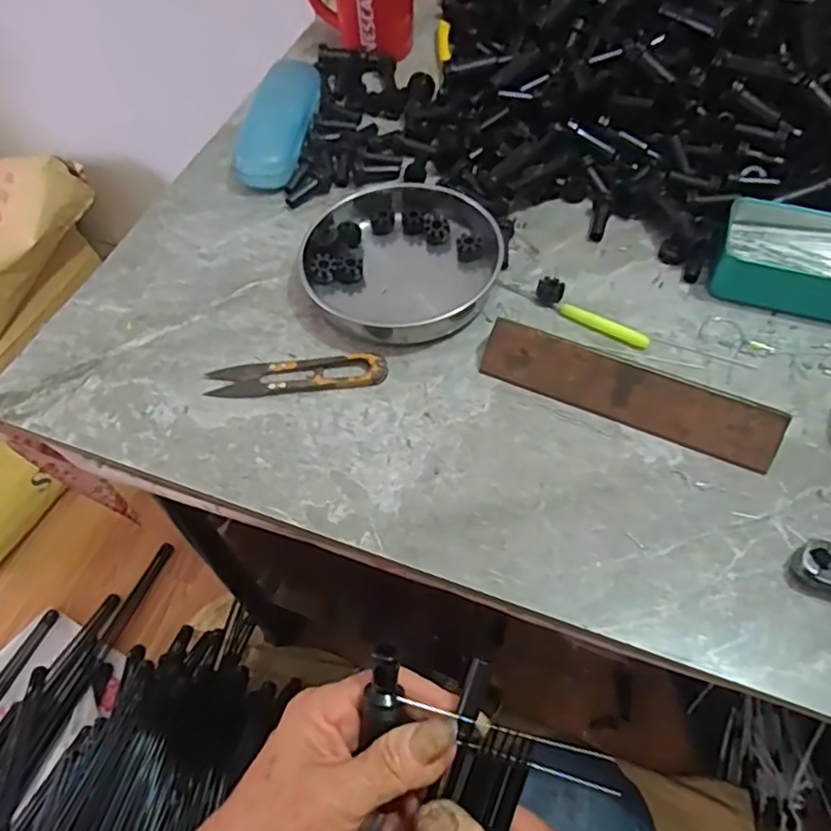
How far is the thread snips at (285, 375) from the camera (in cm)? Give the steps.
Edges: (208, 390), (388, 372)
Real span across the line of sight ≈ 11.7 cm
Span in pixels = √((388 − 208)² + (390 − 372)²) = 181 px
Focal length ≈ 650 px
Distance = focal length × real span ÷ span in pixels = 650 × 11.7 ÷ 181 = 42.0 cm
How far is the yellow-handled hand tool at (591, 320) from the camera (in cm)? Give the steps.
Edges: (537, 284), (647, 348)
Real span across the line of sight ≈ 8.7 cm
Span in pixels = √((647 − 537)² + (348 − 284)²) = 127 px
Distance = focal length × real span ÷ span in pixels = 650 × 8.7 ÷ 127 = 44.5 cm
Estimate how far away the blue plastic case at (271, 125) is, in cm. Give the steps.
Edges: (300, 60), (252, 190)
Real span across the line of sight ≈ 11.9 cm
Span in pixels = √((300 − 252)² + (190 − 60)²) = 139 px
Distance = focal length × real span ÷ span in pixels = 650 × 11.9 ÷ 139 = 55.6 cm
